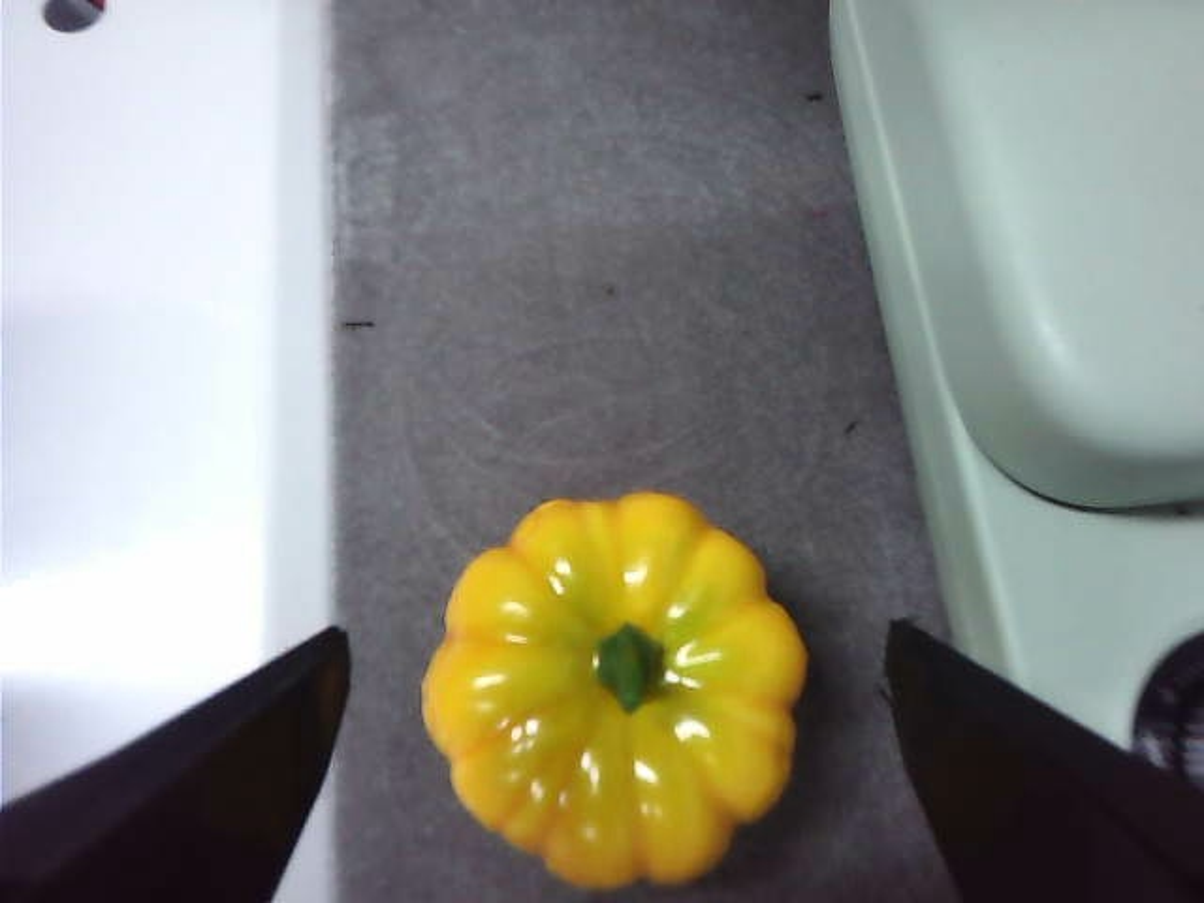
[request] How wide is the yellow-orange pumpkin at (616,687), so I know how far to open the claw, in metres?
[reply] 0.074
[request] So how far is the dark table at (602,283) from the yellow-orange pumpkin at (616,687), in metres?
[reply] 0.127
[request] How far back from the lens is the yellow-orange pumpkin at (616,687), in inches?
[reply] 6.4
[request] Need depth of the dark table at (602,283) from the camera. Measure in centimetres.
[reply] 24.8
